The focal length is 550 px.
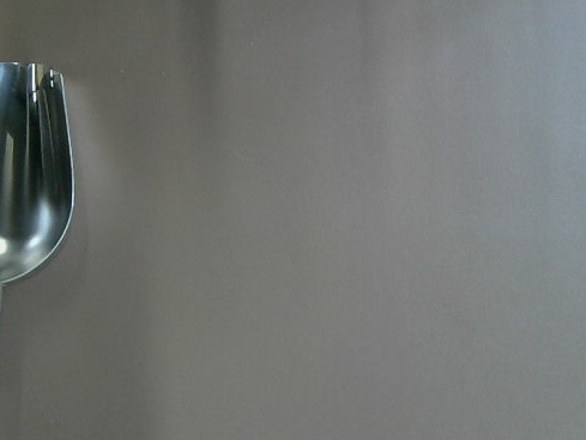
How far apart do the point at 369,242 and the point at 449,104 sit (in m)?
0.112

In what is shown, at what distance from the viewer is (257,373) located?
37.6 cm

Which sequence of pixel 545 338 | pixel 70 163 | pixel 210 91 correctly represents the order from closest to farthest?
pixel 70 163 → pixel 210 91 → pixel 545 338

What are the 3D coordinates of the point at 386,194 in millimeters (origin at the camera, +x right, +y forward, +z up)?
(64, 386, 18)

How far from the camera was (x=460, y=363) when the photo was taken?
15.43 inches

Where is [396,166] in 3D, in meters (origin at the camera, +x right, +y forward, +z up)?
(0.071, 0.386, 0.037)

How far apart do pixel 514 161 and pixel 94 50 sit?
0.300 meters

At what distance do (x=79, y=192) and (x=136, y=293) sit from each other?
77mm

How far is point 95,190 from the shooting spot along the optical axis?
1.195ft

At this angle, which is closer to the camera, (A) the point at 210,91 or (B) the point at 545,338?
(A) the point at 210,91

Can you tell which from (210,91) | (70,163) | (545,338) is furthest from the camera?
(545,338)

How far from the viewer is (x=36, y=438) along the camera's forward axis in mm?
359

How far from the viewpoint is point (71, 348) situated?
14.26 inches

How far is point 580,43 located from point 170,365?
14.35 inches

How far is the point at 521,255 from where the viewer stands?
1.302ft

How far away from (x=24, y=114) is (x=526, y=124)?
1.125 ft

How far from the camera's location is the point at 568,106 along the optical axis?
1.314 ft

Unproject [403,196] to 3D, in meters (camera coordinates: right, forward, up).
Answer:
(0.076, 0.387, 0.017)

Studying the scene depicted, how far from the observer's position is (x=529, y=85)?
1.302ft

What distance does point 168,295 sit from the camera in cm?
36.9

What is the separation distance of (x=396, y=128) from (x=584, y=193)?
0.142 m

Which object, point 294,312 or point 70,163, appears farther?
point 294,312

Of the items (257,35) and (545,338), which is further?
(545,338)
